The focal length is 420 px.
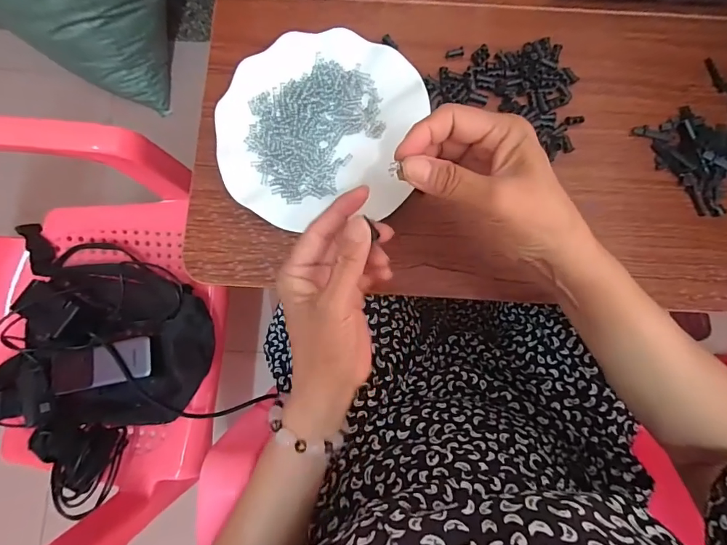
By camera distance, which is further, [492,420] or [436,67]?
[492,420]

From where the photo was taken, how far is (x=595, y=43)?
385 millimetres

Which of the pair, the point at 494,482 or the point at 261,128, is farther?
the point at 261,128

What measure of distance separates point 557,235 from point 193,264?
0.297 meters

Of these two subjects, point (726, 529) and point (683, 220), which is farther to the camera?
point (683, 220)

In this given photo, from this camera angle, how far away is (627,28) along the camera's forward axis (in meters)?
0.392

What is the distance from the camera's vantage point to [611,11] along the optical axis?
0.392 m

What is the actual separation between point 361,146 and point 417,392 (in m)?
0.274

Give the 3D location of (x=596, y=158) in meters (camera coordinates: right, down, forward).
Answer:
(0.217, -0.107, 0.383)

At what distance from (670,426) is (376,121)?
333 millimetres

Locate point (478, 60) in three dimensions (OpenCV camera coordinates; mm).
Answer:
(110, -203, 384)

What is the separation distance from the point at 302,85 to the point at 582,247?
0.272 metres

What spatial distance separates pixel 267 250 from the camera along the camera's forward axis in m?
0.376

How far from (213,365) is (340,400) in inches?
14.36

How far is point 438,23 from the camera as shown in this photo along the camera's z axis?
1.285 feet

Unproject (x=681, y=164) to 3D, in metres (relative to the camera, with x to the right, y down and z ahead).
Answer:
(0.288, -0.099, 0.372)

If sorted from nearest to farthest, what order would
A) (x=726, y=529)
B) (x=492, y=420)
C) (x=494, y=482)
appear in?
(x=726, y=529) < (x=494, y=482) < (x=492, y=420)

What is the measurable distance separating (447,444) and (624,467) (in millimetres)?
220

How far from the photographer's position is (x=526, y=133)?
9.69 inches

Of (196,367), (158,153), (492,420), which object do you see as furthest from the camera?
(196,367)

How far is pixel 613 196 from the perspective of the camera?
0.380 metres

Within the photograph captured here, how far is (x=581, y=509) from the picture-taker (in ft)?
0.799

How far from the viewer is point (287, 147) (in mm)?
369
